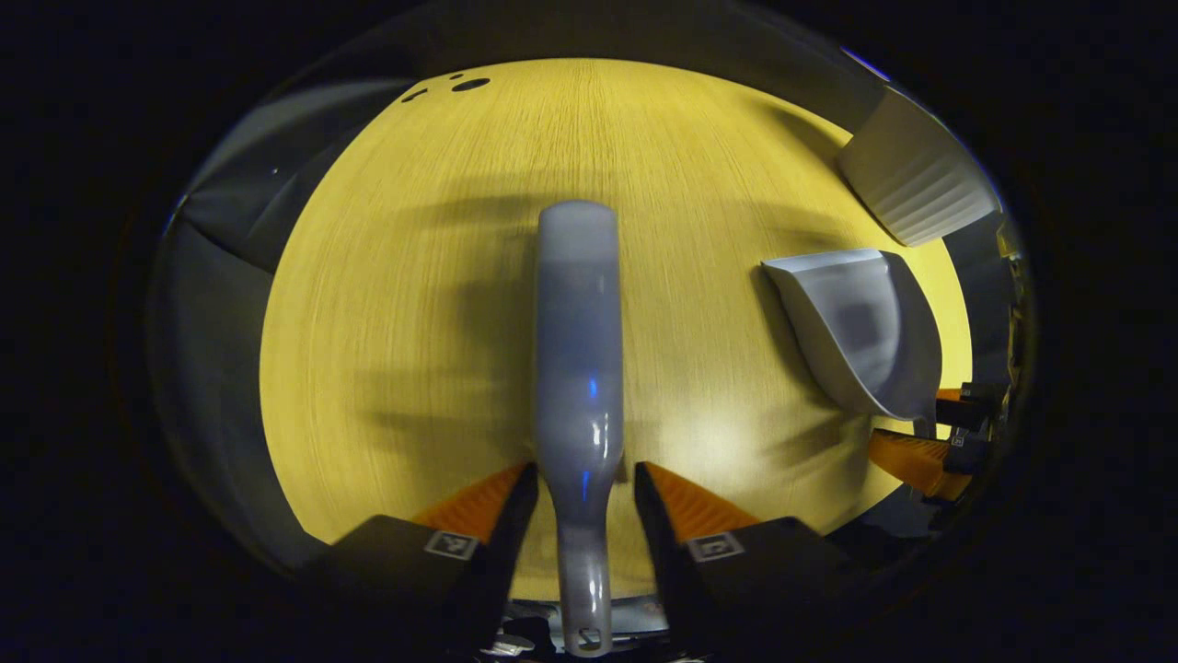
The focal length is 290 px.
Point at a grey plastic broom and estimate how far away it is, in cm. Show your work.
Pixel: (577, 341)
Edges: (535, 429), (622, 429)
Span in the image = 622 - 535 = 87 px
Actual span ≈ 3.5 cm
Depth = focal length * actual span / span in the image = 290 * 3.5 / 87 = 11.7 cm
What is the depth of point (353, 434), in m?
0.140
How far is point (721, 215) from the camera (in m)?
0.183
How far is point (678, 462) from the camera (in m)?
0.150
